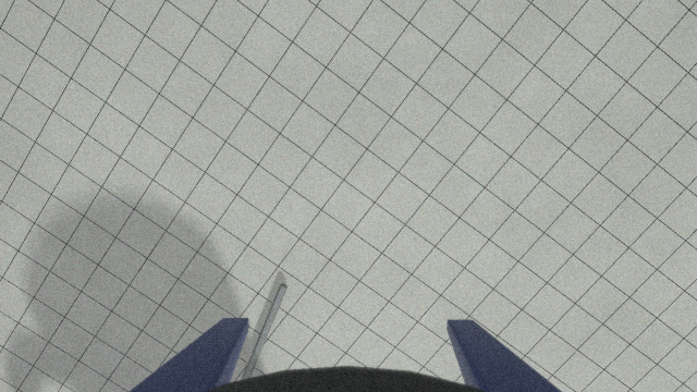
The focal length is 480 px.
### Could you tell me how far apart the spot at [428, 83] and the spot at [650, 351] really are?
Approximately 5.9 inches.

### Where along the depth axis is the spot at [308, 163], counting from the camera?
Approximately 7.6 inches.

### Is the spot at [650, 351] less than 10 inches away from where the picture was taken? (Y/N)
Y.

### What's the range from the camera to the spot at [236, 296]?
Approximately 8.2 inches.

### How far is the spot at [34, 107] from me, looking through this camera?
Approximately 7.5 inches.

